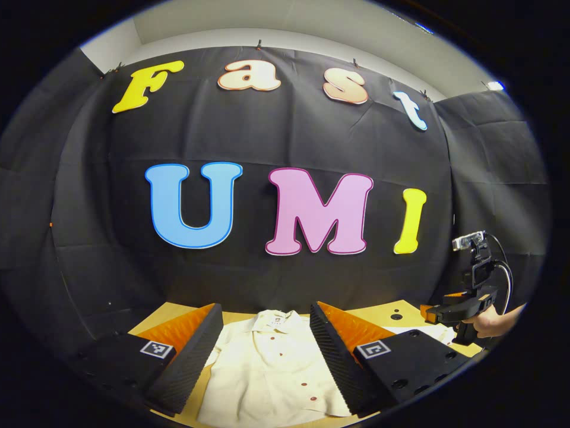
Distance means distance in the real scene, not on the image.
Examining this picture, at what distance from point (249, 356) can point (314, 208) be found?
0.548 m

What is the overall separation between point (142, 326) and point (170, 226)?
0.436m

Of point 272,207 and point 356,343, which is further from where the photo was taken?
point 272,207

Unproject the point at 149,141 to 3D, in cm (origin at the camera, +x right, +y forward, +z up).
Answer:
(-45.9, 49.0, 29.4)

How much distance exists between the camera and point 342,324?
10.2 centimetres

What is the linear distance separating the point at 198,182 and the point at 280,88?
0.501 m

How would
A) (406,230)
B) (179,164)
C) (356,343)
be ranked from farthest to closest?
(406,230)
(179,164)
(356,343)

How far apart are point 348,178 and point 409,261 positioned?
526 millimetres

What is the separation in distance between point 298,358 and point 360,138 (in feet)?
2.683

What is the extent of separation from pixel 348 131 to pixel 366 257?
53.4 centimetres

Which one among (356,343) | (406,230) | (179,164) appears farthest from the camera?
(406,230)

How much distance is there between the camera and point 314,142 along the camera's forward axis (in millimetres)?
593

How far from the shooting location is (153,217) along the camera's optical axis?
51.9cm

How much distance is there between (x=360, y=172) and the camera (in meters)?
0.622

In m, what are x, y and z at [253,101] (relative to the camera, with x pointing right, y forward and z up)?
(-0.099, 0.558, 0.452)

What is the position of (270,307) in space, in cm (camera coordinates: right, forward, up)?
(-4.9, 65.1, -40.6)

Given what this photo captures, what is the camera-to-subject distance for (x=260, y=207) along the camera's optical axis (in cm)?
58.5

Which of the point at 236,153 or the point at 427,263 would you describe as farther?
the point at 427,263

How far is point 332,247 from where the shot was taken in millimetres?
628

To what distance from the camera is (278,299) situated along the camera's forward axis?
25.49 inches

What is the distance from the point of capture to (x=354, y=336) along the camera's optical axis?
84 millimetres

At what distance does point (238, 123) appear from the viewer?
55.3 centimetres

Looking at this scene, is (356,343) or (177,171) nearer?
(356,343)
